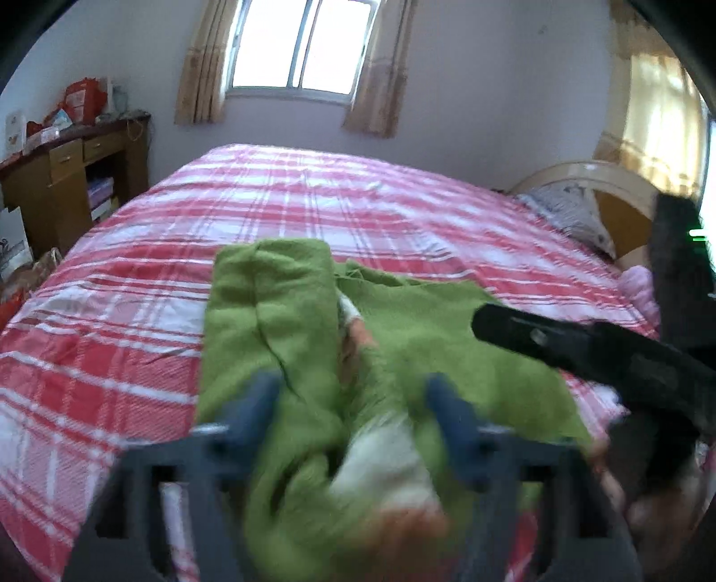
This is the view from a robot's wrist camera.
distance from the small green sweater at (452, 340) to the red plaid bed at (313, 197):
41.6 cm
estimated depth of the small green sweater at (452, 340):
24.2 cm
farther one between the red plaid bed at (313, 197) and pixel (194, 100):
Pixel (194, 100)
